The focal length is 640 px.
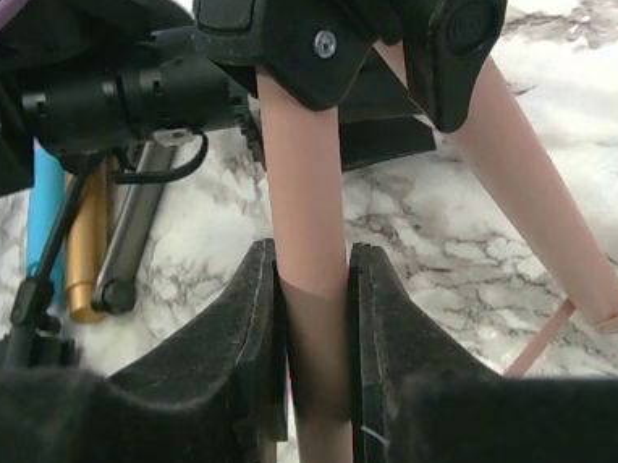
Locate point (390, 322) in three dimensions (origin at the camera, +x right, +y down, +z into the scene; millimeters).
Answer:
(12, 14, 96)

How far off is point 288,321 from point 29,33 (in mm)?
245

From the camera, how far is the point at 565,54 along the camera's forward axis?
1.155ft

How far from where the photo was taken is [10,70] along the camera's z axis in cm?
30.4

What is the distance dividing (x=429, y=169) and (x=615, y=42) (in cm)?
12.6

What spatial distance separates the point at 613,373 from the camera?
267 mm

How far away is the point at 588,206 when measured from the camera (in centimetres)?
30.5

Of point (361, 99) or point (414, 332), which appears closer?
point (414, 332)

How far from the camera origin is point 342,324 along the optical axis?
0.12 metres

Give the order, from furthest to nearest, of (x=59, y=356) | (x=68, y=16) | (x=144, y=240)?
(x=144, y=240) → (x=59, y=356) → (x=68, y=16)

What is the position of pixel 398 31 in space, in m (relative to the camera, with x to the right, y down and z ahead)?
(0.016, -0.036, 0.112)

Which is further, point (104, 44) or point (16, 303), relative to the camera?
point (16, 303)

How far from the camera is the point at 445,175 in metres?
0.36

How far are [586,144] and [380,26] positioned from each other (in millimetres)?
247

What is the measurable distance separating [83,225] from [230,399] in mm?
481

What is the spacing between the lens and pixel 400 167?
38.8 centimetres

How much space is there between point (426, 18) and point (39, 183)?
1.767 feet

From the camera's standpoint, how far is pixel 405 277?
352 millimetres

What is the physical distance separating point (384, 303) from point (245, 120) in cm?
22.8

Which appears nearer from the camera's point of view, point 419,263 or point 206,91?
point 206,91

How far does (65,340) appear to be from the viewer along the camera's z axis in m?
0.48

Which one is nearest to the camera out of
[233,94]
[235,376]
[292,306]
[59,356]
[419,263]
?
[235,376]

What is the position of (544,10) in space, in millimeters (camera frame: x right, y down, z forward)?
(146, -137, 375)
